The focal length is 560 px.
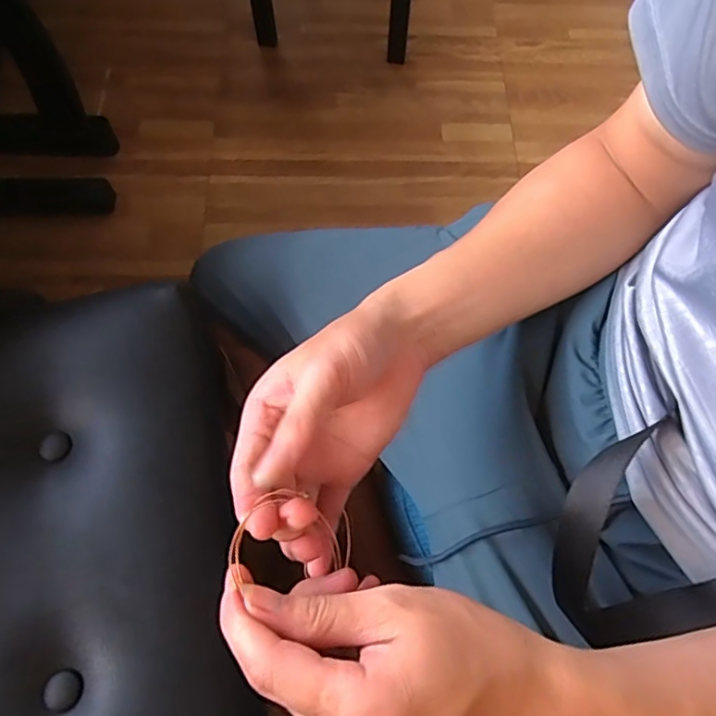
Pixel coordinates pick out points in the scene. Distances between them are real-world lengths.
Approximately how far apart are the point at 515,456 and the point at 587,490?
0.315 feet

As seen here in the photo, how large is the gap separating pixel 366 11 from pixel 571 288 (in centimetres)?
128.2

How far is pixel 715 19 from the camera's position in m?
0.250

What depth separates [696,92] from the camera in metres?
0.276

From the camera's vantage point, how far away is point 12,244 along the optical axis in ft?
3.563

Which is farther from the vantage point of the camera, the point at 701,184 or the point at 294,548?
the point at 701,184

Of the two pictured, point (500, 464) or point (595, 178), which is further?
point (500, 464)

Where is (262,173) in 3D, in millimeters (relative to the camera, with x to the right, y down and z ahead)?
(-195, -383, 1145)

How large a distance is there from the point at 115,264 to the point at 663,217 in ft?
3.100

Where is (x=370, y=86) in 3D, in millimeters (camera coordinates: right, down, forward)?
(30, -622, 1247)

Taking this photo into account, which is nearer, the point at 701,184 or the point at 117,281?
the point at 701,184

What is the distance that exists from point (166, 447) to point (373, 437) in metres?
0.170

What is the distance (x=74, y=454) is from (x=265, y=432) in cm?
19.1

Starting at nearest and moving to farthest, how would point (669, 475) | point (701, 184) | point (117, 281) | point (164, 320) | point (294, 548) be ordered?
point (294, 548) < point (669, 475) < point (701, 184) < point (164, 320) < point (117, 281)

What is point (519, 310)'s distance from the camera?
37.3cm

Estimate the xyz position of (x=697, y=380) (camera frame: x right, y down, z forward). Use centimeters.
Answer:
(18.4, 1.1, 30.0)

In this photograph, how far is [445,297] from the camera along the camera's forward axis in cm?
34.0

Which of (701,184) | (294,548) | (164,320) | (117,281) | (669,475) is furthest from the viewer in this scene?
(117,281)

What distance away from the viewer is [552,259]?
1.208 feet

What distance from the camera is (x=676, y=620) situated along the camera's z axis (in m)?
0.337

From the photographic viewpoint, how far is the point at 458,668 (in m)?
0.221

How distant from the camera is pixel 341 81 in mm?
1249

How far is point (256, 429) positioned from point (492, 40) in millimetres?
1362
